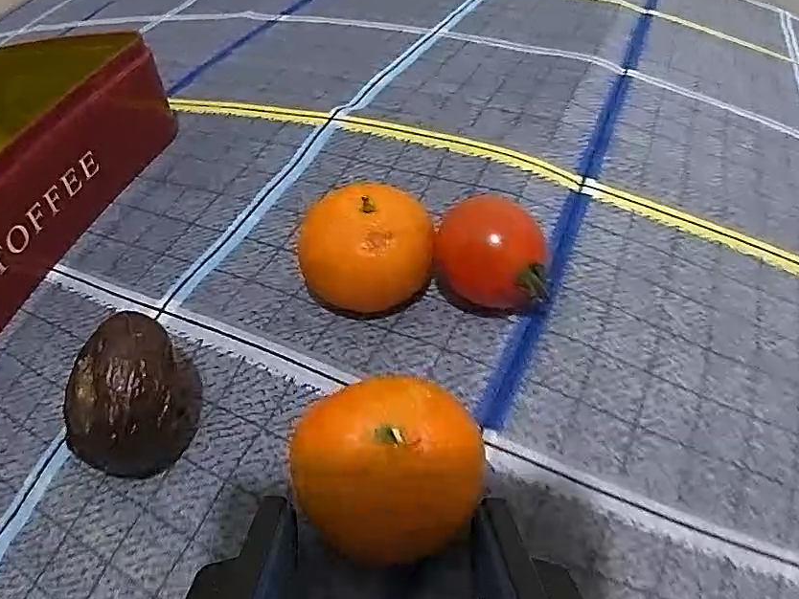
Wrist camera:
### If this camera image were flipped horizontally once, which side of the dark wrinkled fruit near <132, 397> would the small red tomato near <489, 250> be on: right or left?
Left

### Which way does the dark wrinkled fruit near <132, 397> slide in the picture if it's pulled toward the small red tomato near <489, 250>, left or right?
Right

### Ranking the objects by how close they appear to the image's bottom edge, closest first, does the small red tomato near <489, 250> rank above the dark wrinkled fruit near <132, 397>?
No

